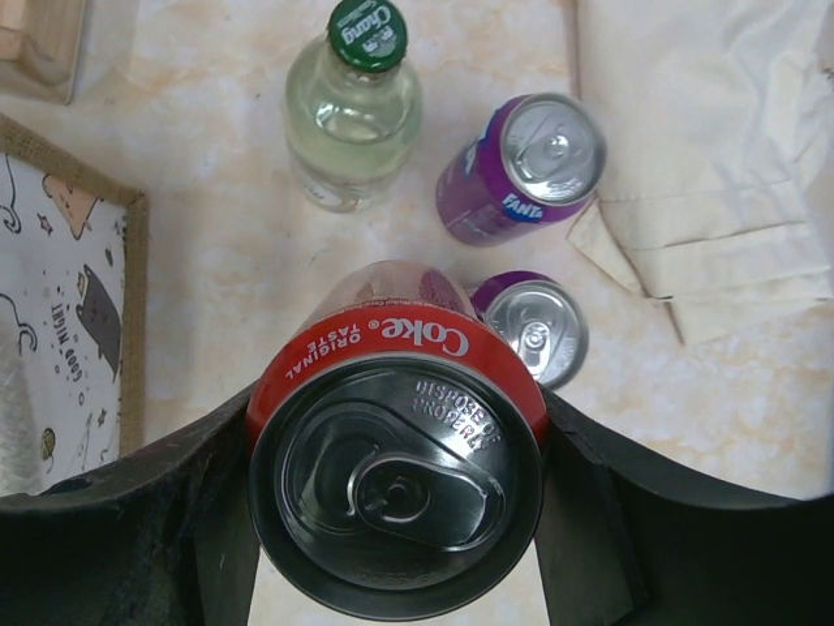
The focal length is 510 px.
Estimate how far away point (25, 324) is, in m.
0.18
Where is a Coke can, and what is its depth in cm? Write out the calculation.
Location: (395, 417)
Edges: (281, 570), (506, 345)
Size in the image = sqrt((506 - 281)**2 + (570 - 345)**2) = 318 px
Real size ~ 6.0 cm
Depth = focal length * real size / size in the image = 510 * 6.0 / 318 = 9.6 cm
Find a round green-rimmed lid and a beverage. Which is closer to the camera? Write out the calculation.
Round green-rimmed lid: at (366, 29), depth ~ 16.8 cm
Beverage: at (352, 97), depth ~ 19.1 cm
Depths: 16.8 < 19.1
Closer to the camera: round green-rimmed lid
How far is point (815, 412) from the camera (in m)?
0.41
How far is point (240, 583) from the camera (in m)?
0.10
